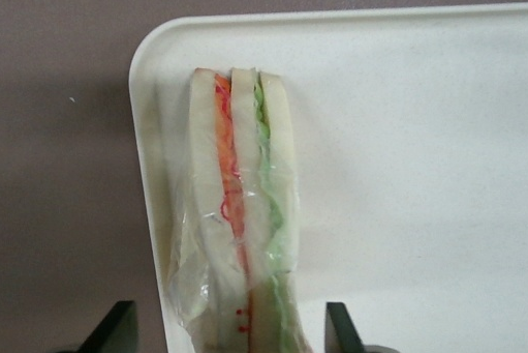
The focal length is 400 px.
Prompt: What's the horizontal offset of the cream tray at pixel [446, 190] from the tool tip in this view?
1: 0.120 m left
2: 0.120 m right
Response: 2: 0.120 m right

Prompt: Current distance from fingertips to the sandwich at pixel [245, 232]?
1: 0.051 m
2: 0.034 m
Response: 2: 0.034 m

Prompt: Robot, how far forward along the gripper's axis is the cream tray at pixel [446, 190] from your fingertips?
1: 0.132 m
2: 0.077 m
3: 0.045 m
4: 0.027 m
Response: 2: 0.077 m

